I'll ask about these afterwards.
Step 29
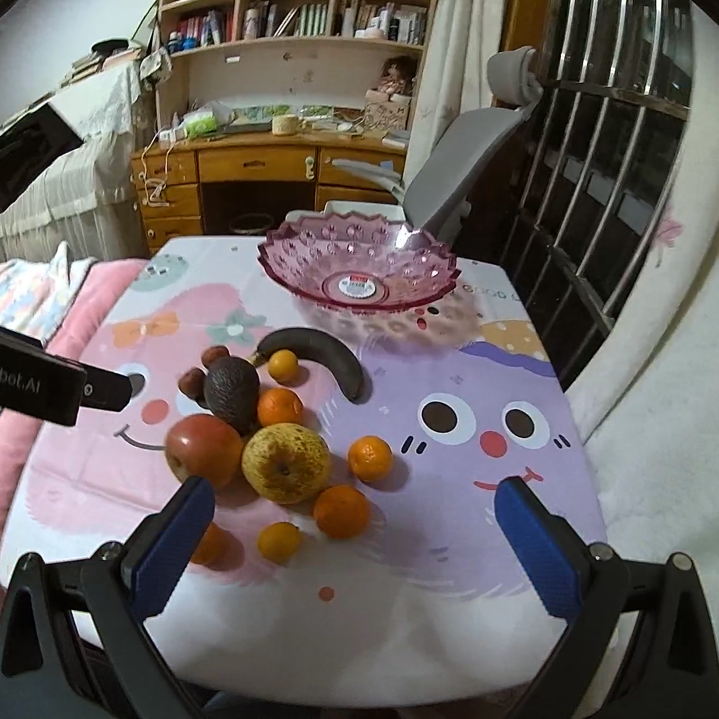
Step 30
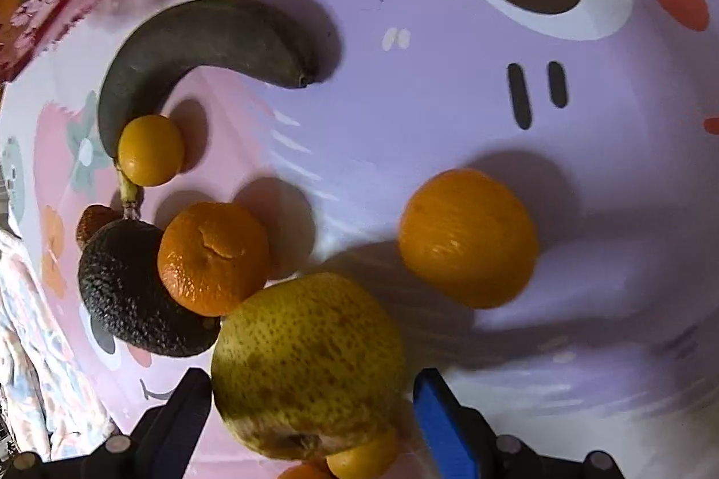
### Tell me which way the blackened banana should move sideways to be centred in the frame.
Right.

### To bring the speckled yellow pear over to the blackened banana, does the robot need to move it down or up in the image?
Up.

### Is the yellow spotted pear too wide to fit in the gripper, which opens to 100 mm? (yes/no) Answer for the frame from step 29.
No.

